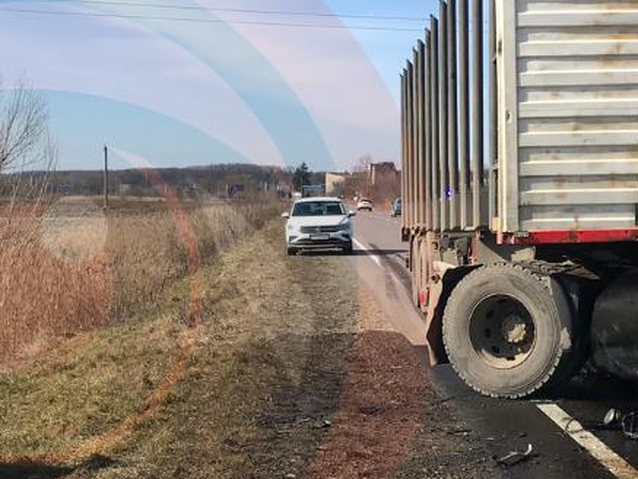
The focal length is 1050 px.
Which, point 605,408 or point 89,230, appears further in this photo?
point 89,230

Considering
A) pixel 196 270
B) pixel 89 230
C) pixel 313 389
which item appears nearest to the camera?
pixel 313 389

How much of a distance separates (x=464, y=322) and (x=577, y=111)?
6.83ft

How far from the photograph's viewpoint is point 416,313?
15.2 metres

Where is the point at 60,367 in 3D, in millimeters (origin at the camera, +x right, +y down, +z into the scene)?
(-2745, 1384, 11776)

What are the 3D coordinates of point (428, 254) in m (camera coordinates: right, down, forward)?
(1.23, 0.17, 11.64)

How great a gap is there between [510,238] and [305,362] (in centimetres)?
329

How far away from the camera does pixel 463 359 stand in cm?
895

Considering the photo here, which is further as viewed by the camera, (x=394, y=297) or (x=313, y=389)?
(x=394, y=297)

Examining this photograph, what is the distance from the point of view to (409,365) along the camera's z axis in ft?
34.9

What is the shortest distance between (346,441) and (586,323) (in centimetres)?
250

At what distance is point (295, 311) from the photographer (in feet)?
50.9

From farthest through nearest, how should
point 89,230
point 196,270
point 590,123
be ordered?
1. point 196,270
2. point 89,230
3. point 590,123

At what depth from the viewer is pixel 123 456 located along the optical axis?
7079mm

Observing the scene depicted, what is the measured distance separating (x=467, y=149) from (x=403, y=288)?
9.64 m

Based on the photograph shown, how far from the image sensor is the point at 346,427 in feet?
25.6

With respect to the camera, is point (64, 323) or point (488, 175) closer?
point (488, 175)

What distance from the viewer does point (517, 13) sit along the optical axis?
8.03 meters

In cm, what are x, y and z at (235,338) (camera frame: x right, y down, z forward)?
(-96, 118, 1275)

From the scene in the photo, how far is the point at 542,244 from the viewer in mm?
8430

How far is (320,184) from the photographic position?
121ft

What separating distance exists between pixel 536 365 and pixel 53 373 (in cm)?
535

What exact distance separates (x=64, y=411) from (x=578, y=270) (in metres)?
4.34
